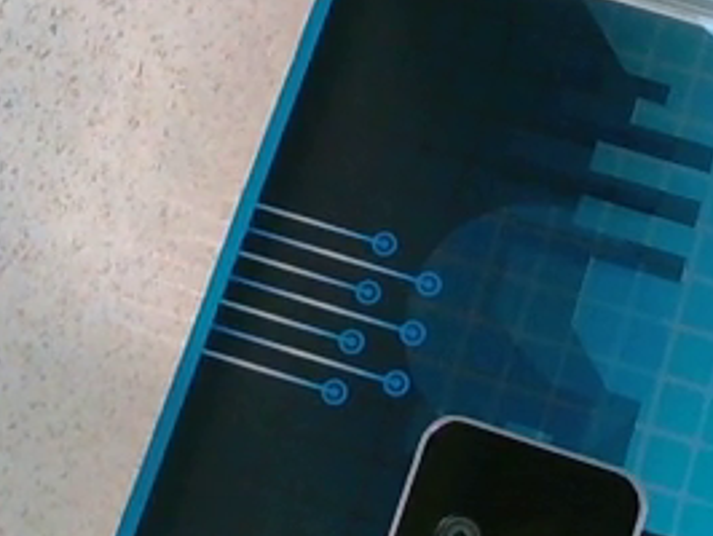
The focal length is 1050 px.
Input: Report the depth value at the point at (687,20).
Output: 763mm
Input: What distance separates the point at (290,365) from the point at (687,20)?
Output: 391mm
Input: Work out how far the point at (395,322) is from the camera's viewpoint.
Output: 744mm
Input: The point at (368,269) to the point at (328,333), how far?
Output: 54mm
